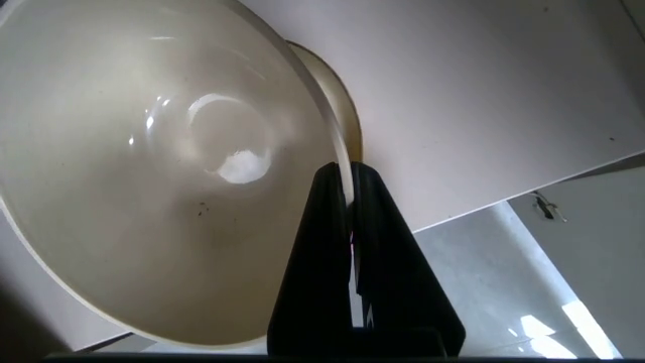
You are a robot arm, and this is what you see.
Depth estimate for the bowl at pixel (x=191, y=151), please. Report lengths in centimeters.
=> 18.5 cm, roughly.
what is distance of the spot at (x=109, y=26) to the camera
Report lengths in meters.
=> Depth: 0.142 m.
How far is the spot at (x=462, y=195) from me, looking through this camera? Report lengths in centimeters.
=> Somewhere near 17.9 cm.
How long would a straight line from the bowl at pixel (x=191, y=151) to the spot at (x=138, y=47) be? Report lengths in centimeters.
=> approx 5.7 cm
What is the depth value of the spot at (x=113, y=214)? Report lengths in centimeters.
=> I'd say 17.1 cm.
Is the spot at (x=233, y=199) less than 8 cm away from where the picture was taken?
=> No.
